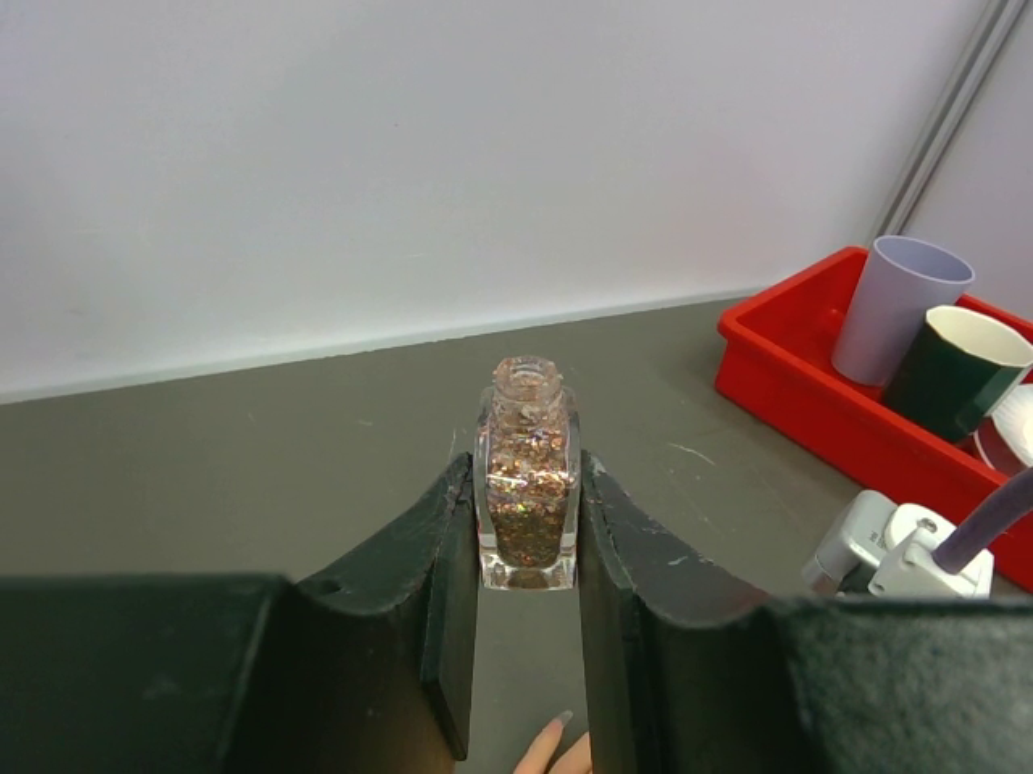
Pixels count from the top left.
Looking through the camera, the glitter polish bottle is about 11.9 centimetres away.
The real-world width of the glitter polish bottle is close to 2.0 centimetres.
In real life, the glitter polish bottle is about 4.8 centimetres long.
